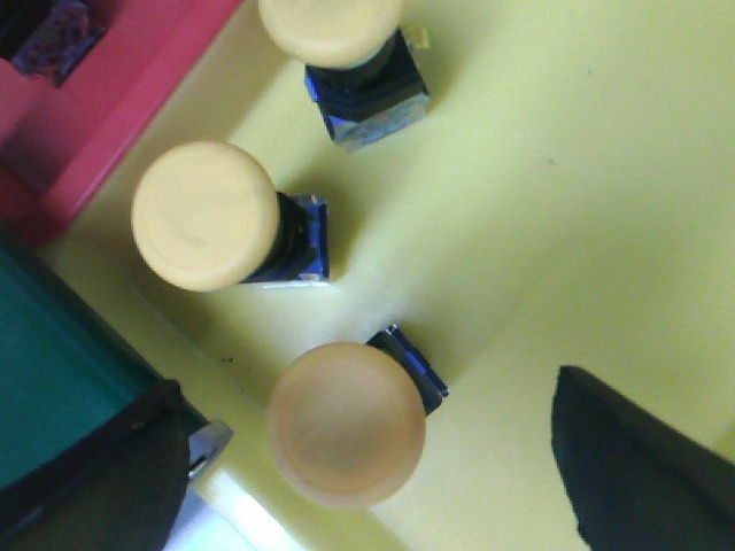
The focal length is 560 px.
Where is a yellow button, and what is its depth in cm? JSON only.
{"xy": [204, 201], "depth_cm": 14.2}
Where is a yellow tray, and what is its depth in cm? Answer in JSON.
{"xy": [540, 229], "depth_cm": 20.1}
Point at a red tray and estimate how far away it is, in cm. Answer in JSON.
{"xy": [64, 134], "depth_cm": 23.5}
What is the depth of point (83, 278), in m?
0.201
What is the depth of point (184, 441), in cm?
10.8
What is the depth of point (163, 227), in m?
0.143
